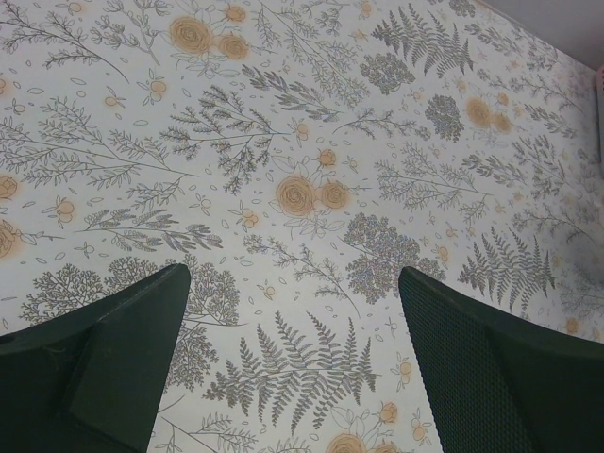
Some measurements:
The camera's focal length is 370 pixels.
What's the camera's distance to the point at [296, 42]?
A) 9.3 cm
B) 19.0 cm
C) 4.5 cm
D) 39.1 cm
D) 39.1 cm
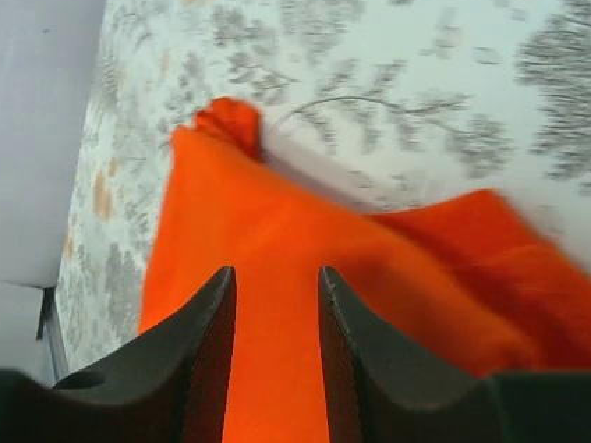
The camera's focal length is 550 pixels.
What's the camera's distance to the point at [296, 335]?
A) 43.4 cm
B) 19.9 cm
B) 19.9 cm
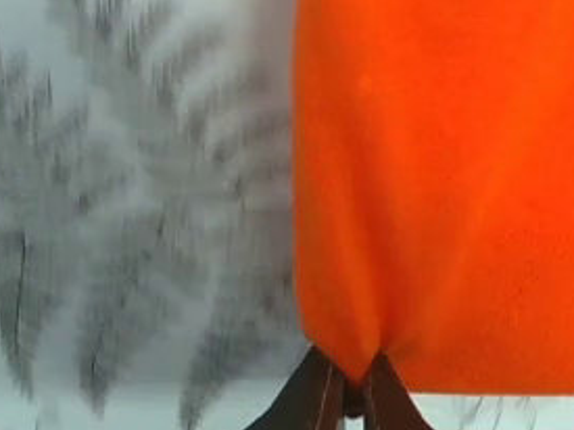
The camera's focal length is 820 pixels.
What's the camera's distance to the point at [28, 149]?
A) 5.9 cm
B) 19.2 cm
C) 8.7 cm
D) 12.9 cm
D) 12.9 cm
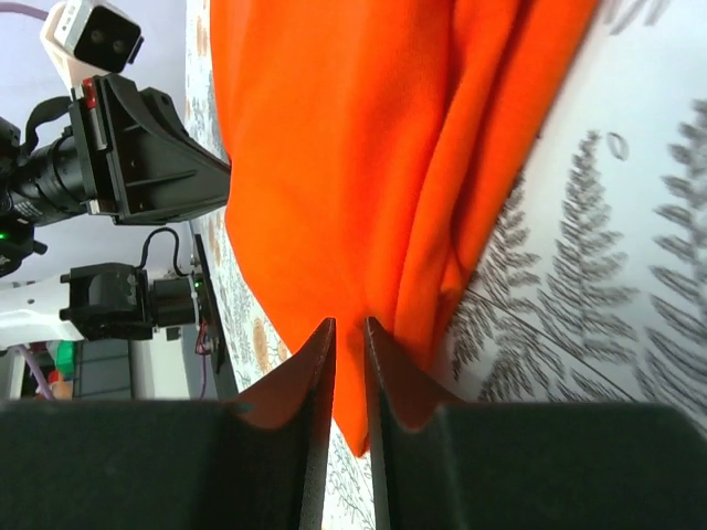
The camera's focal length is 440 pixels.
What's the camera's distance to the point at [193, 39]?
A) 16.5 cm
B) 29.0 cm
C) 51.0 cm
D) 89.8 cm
C) 51.0 cm
